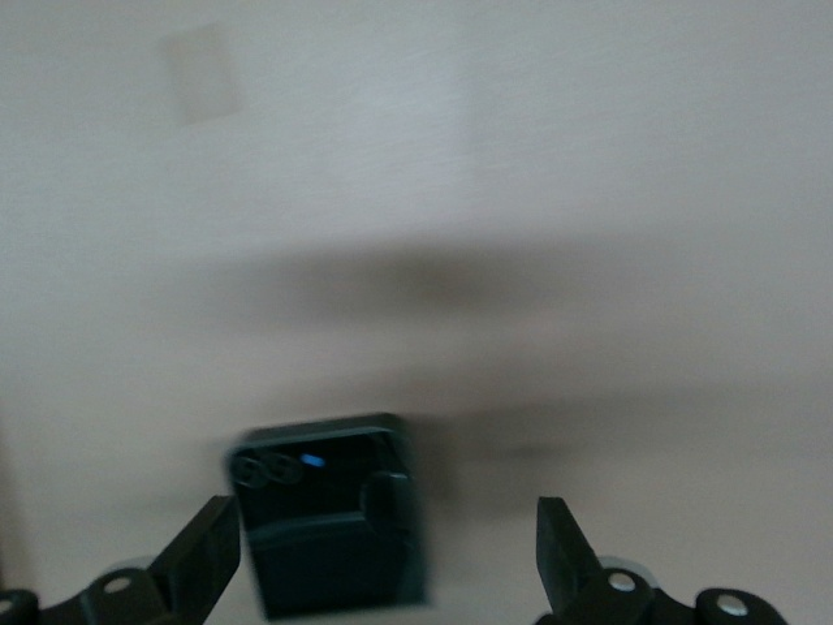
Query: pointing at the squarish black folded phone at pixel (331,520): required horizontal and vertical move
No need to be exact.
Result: Left 2 cm, down 1 cm
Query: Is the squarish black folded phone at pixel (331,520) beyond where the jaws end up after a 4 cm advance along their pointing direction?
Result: Nope
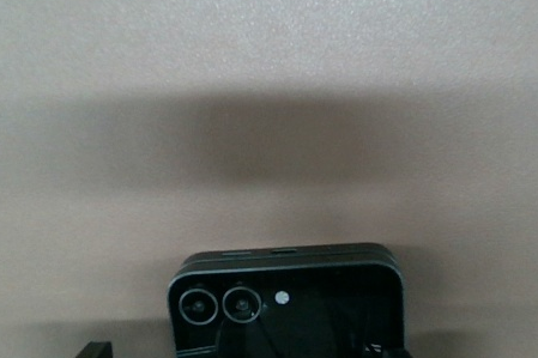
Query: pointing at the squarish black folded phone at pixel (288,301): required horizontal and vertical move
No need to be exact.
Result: Right 1 cm, up 3 cm
